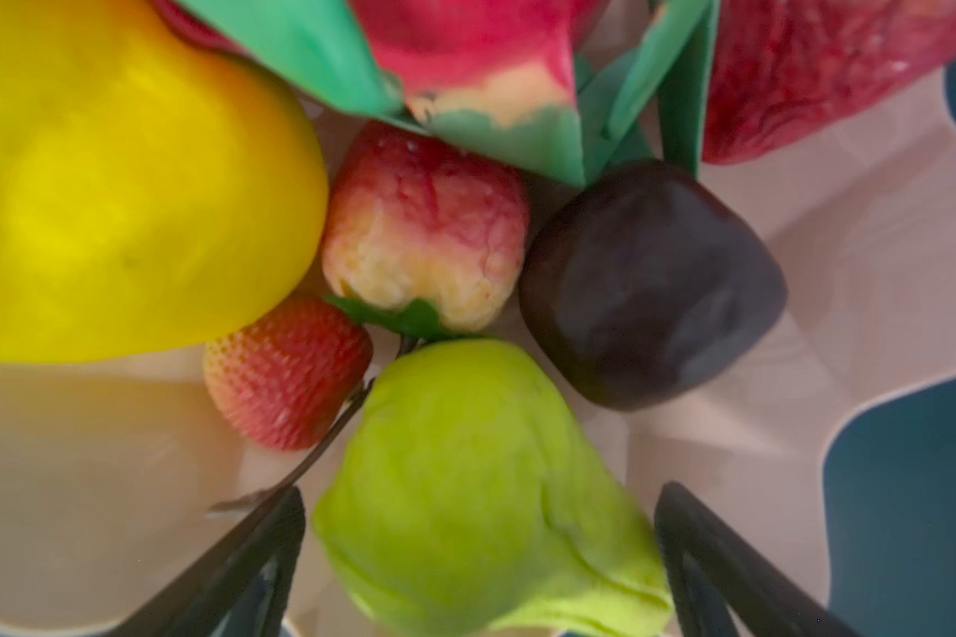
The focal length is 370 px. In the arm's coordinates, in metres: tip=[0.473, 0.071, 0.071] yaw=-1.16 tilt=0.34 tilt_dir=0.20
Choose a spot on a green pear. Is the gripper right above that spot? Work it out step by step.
Green pear: pixel (479, 525)
Spot straight below the gripper: (470, 507)
Gap right in the image ≈ 0.000 m
Gap up in the image ≈ 0.009 m (as if seen from straight overhead; perspective puts the point's pixel below the landing spot)
Image right, in the arm's axes = (cos(yaw), sin(yaw)) = (cos(-1.16), sin(-1.16)) = (0.399, -0.917)
Image up, in the arm's axes = (-sin(yaw), cos(yaw)) = (0.917, 0.399)
Move = gap right × image right + gap up × image up = 0.000 × (0.399, -0.917) + 0.009 × (0.917, 0.399) = (0.008, 0.004) m
Target = tip + move = (0.473, 0.071) + (0.008, 0.004) = (0.481, 0.075) m
Distance to move = √(0.008² + 0.004²) = 0.009 m
Lined up (within 0.02 m)? 0.009 < 0.02, so yes
